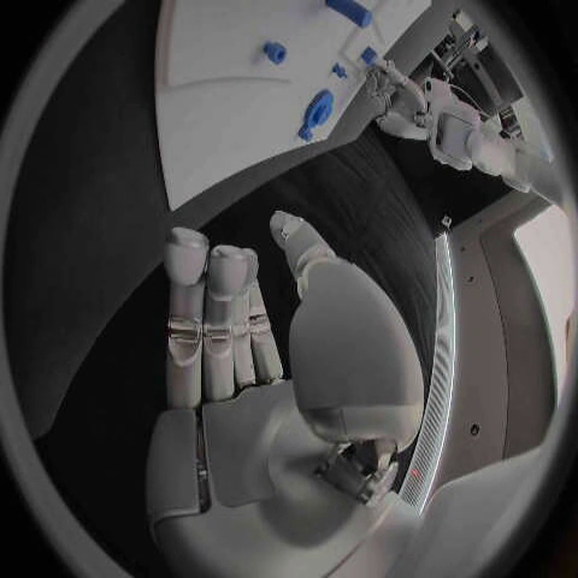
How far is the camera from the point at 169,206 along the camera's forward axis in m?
0.157

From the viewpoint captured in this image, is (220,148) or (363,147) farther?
(363,147)

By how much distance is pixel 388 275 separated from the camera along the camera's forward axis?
102.2 centimetres

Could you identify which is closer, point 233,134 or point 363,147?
point 233,134

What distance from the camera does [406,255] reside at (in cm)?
124.7

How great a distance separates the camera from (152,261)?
18.9 centimetres

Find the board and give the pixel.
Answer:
[230, 110]

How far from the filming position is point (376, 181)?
4.438 feet

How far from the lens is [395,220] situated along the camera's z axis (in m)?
1.311

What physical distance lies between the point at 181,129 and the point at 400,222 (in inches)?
70.81

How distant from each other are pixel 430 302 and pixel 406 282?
0.587m

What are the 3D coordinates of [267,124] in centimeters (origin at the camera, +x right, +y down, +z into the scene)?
(-2.1, -16.9, 16.7)

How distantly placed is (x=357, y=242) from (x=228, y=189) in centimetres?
88.5

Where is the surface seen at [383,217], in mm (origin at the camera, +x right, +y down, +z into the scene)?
(854, -494, 1199)

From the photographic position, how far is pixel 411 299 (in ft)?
3.643

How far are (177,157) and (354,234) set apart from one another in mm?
1003

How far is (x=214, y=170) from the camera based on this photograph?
164 mm

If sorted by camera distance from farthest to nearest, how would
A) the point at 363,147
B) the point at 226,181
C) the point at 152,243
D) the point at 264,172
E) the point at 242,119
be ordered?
the point at 363,147, the point at 264,172, the point at 226,181, the point at 152,243, the point at 242,119
